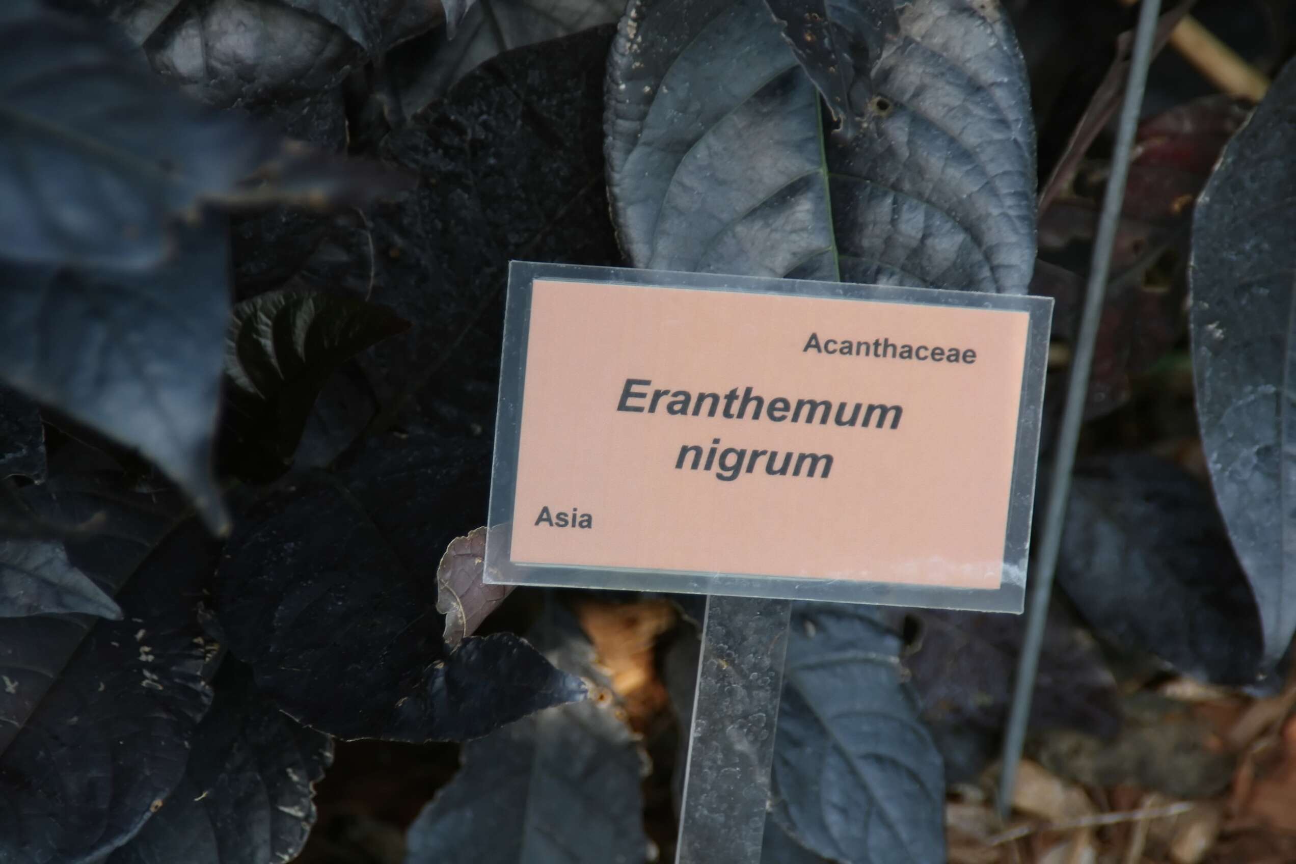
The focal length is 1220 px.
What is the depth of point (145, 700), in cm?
25.7
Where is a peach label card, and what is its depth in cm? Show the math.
Location: (766, 437)
Edges: (498, 425), (1034, 449)
Apparent size = √((1034 − 498)² + (449 − 425)²) = 537 px
True size ≈ 10.3 cm
Depth = focal length × true size / apparent size = 1220 × 10.3 / 537 = 23.4 cm
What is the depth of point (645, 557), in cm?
23.6
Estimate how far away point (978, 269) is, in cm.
24.1
